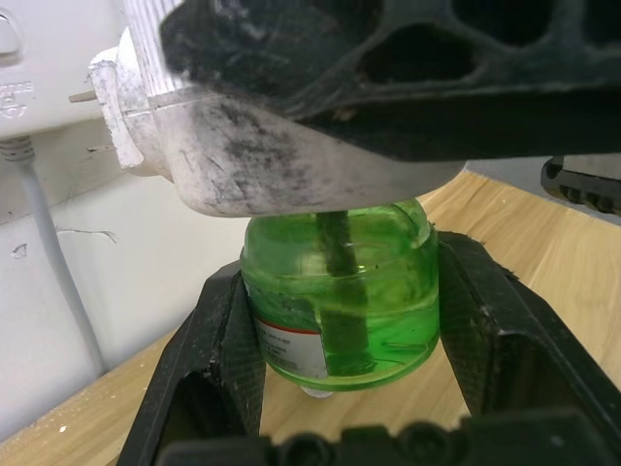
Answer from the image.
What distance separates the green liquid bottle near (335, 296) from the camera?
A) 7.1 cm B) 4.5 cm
A
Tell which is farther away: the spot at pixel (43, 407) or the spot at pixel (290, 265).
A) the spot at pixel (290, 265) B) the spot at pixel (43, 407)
B
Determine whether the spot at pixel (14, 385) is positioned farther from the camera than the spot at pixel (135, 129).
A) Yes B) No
A
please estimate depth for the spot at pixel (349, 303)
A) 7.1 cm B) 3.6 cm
A
